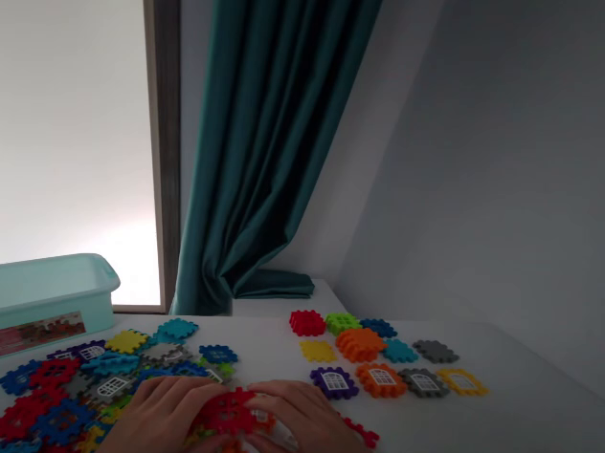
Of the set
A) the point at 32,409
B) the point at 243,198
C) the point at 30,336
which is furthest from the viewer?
the point at 243,198

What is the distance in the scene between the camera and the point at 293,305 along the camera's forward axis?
1.046 m

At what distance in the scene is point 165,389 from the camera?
25.0 cm

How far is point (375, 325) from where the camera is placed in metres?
0.586

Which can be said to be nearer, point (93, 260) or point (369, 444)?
point (369, 444)

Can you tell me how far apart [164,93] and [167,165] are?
0.850 ft

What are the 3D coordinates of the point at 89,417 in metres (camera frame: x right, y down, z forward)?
(-0.234, 0.287, 0.263)

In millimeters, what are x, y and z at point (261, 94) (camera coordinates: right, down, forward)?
(-108, -433, 786)

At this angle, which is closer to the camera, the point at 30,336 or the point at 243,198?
the point at 30,336

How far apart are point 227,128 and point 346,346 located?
28.21 inches

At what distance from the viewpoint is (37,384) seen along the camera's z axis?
28.5 centimetres

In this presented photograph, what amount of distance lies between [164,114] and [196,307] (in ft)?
2.955

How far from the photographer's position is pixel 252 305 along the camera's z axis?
100.8cm

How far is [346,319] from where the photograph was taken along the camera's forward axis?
56.5 cm

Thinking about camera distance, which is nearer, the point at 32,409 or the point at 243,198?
the point at 32,409

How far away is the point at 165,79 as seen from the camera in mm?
827

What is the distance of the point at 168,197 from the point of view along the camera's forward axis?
0.989m

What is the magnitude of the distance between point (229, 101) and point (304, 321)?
704 mm

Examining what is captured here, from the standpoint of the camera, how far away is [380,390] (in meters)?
0.414

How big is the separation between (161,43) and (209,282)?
959 mm

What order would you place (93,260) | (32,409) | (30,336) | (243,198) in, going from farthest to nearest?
(243,198)
(93,260)
(30,336)
(32,409)

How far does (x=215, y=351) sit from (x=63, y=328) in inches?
9.44

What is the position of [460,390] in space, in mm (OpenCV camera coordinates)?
(223, 316, 467)
